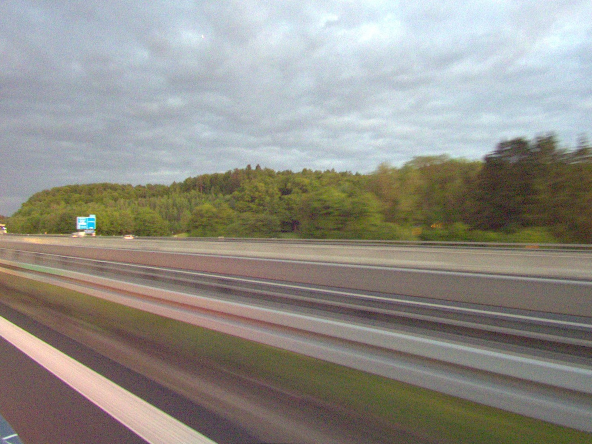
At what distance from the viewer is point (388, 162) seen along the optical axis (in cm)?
7619

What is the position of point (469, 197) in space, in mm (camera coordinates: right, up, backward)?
(35437, 4787, -78060)

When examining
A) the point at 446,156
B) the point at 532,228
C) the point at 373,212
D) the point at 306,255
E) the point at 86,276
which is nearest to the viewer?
the point at 86,276

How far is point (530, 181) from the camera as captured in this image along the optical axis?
67221 millimetres

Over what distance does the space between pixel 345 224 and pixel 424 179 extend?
23.4 meters

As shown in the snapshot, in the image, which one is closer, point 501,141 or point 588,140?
point 588,140

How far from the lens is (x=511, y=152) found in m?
70.9

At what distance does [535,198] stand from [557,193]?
12.2ft

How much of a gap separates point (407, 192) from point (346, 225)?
16.6 meters

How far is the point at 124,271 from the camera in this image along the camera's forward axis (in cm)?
1028

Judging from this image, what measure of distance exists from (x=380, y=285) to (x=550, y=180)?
64058 mm

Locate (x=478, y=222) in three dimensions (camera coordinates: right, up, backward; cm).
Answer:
(3730, -15, -7824)

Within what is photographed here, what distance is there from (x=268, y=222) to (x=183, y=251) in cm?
4575

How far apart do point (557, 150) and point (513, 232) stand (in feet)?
47.4

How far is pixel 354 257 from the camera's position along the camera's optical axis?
67.7 feet

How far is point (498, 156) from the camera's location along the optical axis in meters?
73.6

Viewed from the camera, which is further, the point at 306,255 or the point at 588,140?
the point at 588,140

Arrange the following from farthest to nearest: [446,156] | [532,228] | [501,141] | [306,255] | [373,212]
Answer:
[446,156], [501,141], [532,228], [373,212], [306,255]

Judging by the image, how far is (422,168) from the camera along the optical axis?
266 feet

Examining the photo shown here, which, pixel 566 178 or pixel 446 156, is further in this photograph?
pixel 446 156

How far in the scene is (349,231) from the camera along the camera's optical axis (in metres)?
64.0

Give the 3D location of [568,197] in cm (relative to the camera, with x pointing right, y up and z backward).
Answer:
(4361, 385, -6208)

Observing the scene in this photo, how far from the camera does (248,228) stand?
76.9 metres
